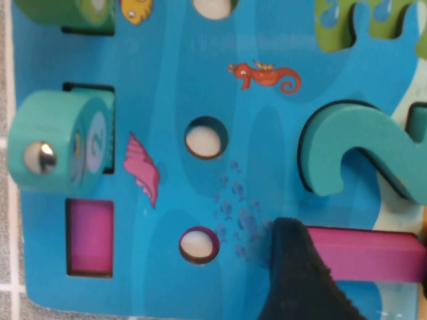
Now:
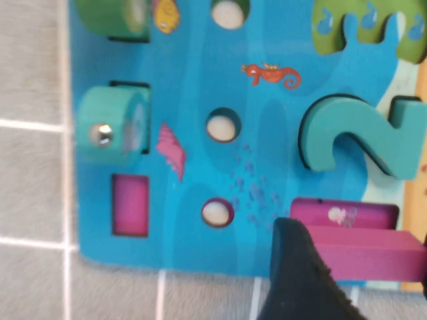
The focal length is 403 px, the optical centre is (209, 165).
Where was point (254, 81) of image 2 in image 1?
[244, 83]
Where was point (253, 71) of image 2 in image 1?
[242, 71]
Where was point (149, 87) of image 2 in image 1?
[113, 90]
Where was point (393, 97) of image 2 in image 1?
[412, 104]
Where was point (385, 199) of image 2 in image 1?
[400, 226]
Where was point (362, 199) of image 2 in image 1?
[374, 227]
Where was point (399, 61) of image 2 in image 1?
[420, 60]
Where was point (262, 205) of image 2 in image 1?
[254, 235]
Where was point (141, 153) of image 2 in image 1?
[103, 172]
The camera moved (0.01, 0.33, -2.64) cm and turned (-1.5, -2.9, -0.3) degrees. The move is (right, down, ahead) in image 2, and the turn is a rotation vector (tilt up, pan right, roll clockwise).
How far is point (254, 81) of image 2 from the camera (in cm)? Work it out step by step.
Same point in image 1: (244, 83)
Lens distortion: small
With the camera's turn undone = (244, 83) rotated by (1.5, 2.9, 0.3) degrees = (265, 72)
Disparity in x = 265 - 254 = 11 px
Pixels from centre = 265 - 209 = 56 px
Depth = (focal length * move right - pixels from centre * move ahead) / disparity = (403 * 0.01 - 56 * (-2.64)) / 11 = (4.03 - (-147.84)) / 11 = 151.87 / 11 = 13.8 cm
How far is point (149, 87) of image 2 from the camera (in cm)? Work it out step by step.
Same point in image 1: (113, 90)
Lens distortion: small
With the camera's turn undone = (113, 90) rotated by (1.5, 2.9, 0.3) degrees = (134, 79)
Disparity in x = 134 - 149 = -15 px
Pixels from centre = 134 - 209 = -75 px
Depth = (focal length * move right - pixels from centre * move ahead) / disparity = (403 * 0.01 - (-75) * (-2.64)) / (-15) = (4.03 - 198) / (-15) = -193.97 / (-15) = 12.9 cm
